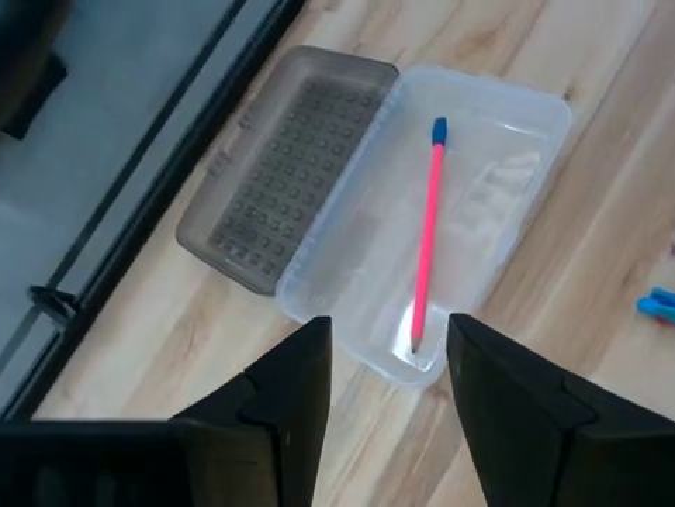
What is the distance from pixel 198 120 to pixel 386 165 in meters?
0.223

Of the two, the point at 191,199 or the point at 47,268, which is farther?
the point at 47,268

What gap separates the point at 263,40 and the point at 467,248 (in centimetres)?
31.9

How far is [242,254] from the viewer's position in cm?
40.8

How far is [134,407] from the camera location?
410mm

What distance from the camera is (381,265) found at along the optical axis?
348mm

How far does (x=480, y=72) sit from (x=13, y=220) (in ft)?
8.617

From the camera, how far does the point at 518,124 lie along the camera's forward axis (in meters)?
0.333

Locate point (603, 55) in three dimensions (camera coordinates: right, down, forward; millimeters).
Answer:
(198, -147, 332)

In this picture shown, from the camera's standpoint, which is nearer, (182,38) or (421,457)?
(421,457)

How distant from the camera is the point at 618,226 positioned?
289 mm

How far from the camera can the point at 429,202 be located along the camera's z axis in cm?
33.9

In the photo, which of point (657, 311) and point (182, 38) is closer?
point (657, 311)

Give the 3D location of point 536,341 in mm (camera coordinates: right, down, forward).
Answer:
(128, 56, 288)

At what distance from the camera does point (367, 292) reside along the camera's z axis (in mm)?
346

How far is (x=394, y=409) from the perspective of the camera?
1.024ft

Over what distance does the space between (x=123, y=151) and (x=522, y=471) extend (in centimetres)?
234.7

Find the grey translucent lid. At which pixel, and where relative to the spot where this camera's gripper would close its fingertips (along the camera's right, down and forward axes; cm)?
(294,166), offset (-5.2, -9.9, 30.8)
